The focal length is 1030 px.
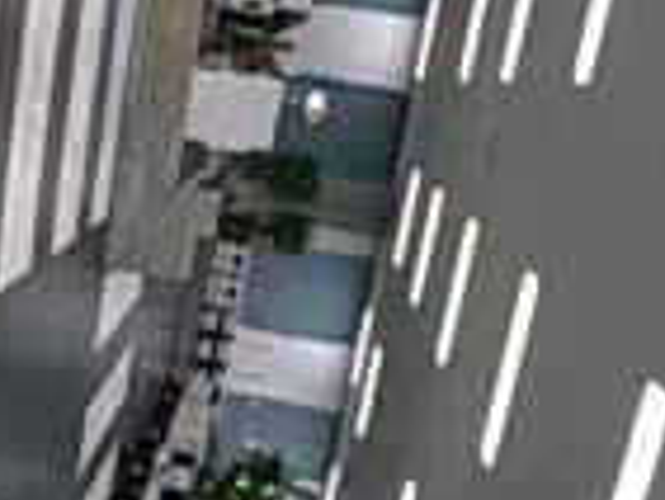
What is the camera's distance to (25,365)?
192.86 inches

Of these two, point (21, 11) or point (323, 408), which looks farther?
point (323, 408)

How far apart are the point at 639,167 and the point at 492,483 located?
228.6cm

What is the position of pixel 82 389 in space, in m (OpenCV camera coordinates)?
(-1.652, 0.920, 6.592)

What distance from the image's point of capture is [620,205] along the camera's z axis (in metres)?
5.348

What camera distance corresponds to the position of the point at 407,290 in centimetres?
1181.5

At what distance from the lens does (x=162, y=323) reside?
446.72 inches

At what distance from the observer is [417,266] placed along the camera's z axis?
11482 mm

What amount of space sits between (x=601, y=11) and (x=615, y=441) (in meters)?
2.736

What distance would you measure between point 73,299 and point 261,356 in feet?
28.860

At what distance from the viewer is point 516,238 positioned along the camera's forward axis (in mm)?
7422

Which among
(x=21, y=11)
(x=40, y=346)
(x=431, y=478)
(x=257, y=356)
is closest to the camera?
(x=21, y=11)

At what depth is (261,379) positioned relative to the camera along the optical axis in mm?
14550

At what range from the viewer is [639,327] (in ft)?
15.580

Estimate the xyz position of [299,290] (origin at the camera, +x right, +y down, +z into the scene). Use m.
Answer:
(-0.510, 0.564, 14.436)

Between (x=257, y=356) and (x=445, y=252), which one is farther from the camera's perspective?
(x=257, y=356)

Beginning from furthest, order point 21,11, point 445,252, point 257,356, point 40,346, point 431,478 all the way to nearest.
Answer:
point 257,356 → point 445,252 → point 431,478 → point 40,346 → point 21,11

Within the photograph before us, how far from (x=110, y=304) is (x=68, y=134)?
7.922 feet

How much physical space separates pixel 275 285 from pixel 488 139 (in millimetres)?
5959

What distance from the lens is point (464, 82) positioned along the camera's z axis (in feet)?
35.462

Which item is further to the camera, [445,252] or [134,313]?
[445,252]

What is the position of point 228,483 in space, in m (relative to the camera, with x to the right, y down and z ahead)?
(-1.110, 2.485, 10.787)

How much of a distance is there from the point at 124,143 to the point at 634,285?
3.275m
